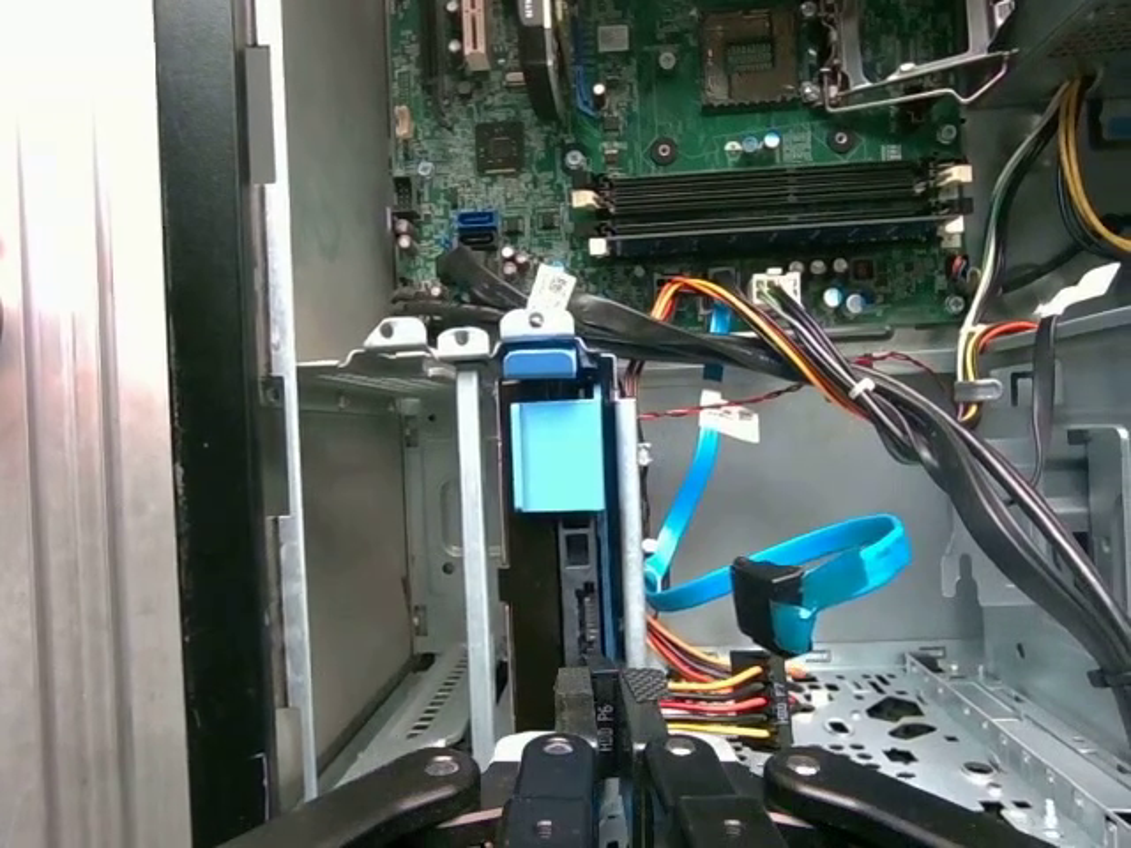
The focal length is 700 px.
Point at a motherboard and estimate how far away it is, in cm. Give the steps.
Pixel: (626, 142)
Opposite edges: (393, 164), (960, 164)
Size in pixels = 960 - 393 = 567 px
True size ≈ 23.7 cm
Distance from the camera = focal length * true size / size in pixels = 700 * 23.7 / 567 = 29.3 cm
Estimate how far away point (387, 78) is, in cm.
31.2
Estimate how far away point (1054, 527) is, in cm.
20.1
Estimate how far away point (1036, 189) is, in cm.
29.2
